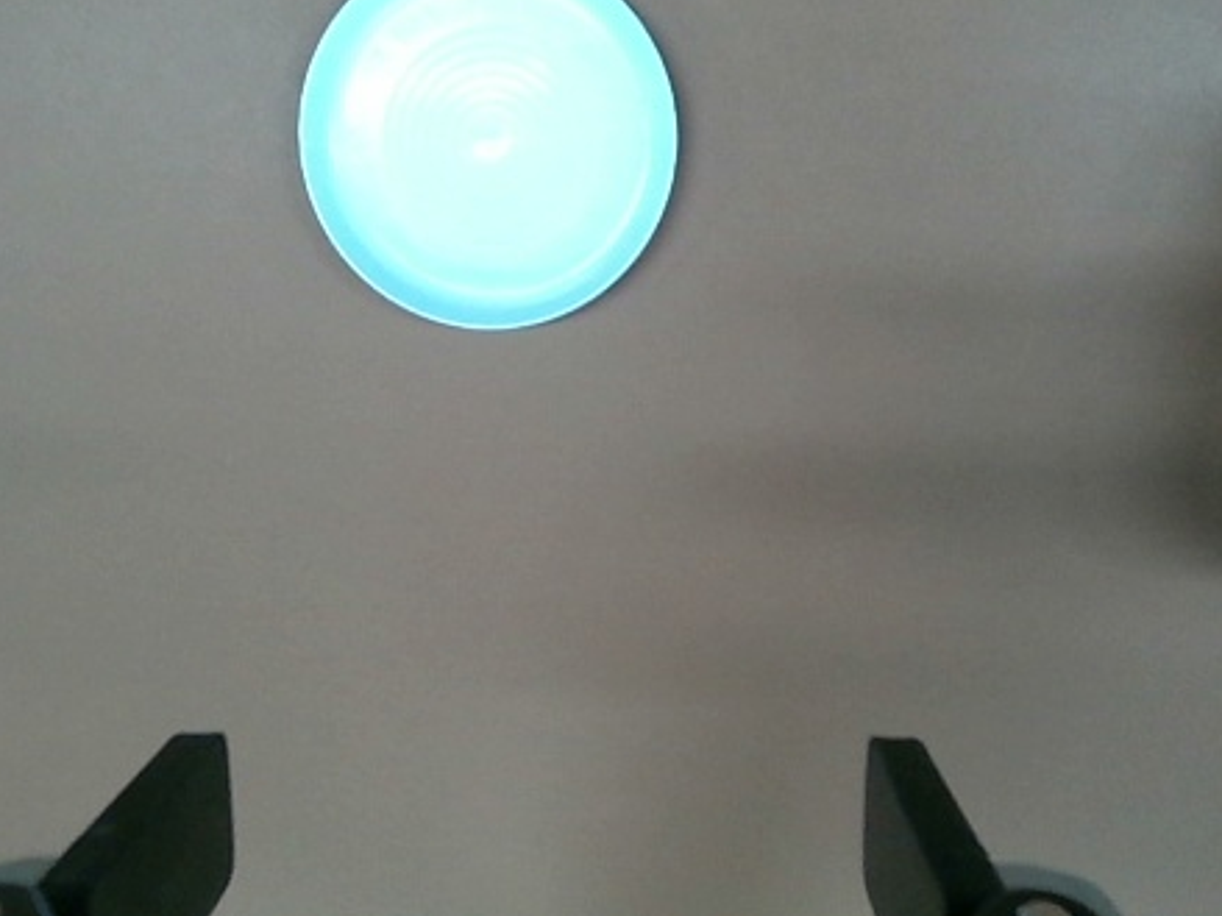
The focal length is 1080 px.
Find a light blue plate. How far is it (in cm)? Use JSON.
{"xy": [485, 121], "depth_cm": 54.0}
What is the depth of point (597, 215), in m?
0.55
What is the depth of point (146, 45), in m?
0.55
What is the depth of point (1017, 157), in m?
0.54
